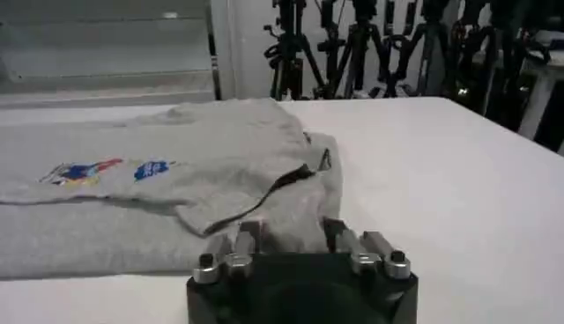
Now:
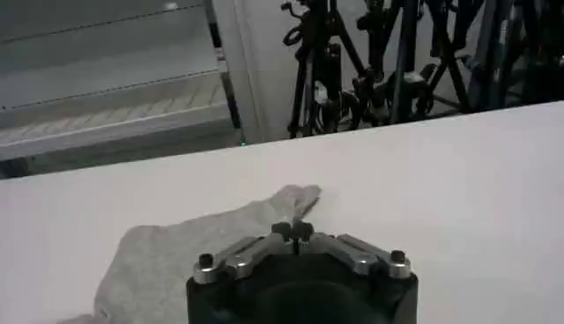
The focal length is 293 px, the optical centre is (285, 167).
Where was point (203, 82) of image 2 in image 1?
[196, 76]
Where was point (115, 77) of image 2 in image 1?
[121, 66]
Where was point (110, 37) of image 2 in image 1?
[123, 33]
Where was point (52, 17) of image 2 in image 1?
[77, 11]
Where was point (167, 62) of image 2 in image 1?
[168, 60]
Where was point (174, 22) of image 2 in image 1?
[177, 29]
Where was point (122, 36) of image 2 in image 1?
[133, 34]
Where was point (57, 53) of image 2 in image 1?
[75, 40]
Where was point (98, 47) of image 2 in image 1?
[111, 40]
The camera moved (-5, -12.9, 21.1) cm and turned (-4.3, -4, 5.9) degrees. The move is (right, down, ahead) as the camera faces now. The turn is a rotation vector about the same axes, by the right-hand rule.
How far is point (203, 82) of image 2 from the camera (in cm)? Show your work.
Match in image 1: (196, 76)
Lens distortion: small
Without the rotation = (196, 76) rotated by (4.3, 4, -5.9) degrees = (206, 62)
Disparity in y = 62 − 82 = -20 px
Pixels from centre = 62 − 167 = -105 px
Depth = (focal length × move down − pixels from centre × move ahead) ÷ disparity = (293 × (-12.9) − (-105) × 21.1) ÷ (-20) = (-3779.7 − (-2215.5)) ÷ (-20) = -1564.2 ÷ (-20) = 78.2 cm
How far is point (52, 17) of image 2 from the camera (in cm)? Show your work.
Match in image 1: (77, 11)
Lens distortion: small
Without the rotation = (77, 11) rotated by (4.3, 4, -5.9) degrees = (83, 11)
Disparity in x = 83 − 52 = 31 px
Pixels from centre = 83 − 285 = -202 px
Depth = (focal length × move right − pixels from centre × move ahead) ÷ disparity = (293 × (-5) − (-202) × 21.1) ÷ 31 = (-1465 − (-4262.2)) ÷ 31 = 2797.2 ÷ 31 = 90.2 cm
